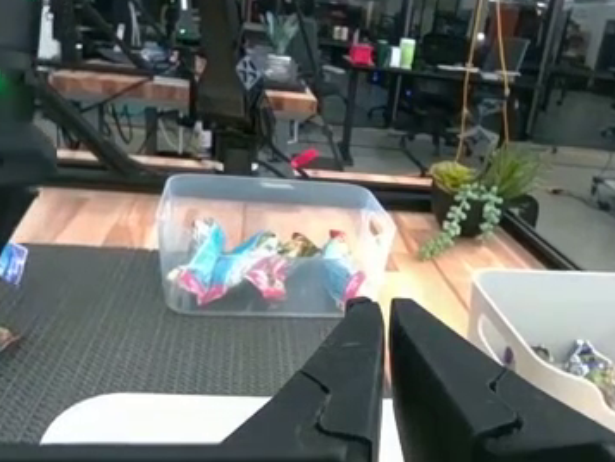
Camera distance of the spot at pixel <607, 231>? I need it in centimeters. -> ~320.8 cm
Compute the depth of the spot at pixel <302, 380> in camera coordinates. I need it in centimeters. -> ~7.2 cm
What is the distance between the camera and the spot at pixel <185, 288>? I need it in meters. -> ~0.459 m
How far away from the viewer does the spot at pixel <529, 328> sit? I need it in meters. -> ~0.424 m
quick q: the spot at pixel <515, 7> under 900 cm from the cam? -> yes
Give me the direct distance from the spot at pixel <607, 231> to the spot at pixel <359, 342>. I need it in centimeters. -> ~359.4 cm
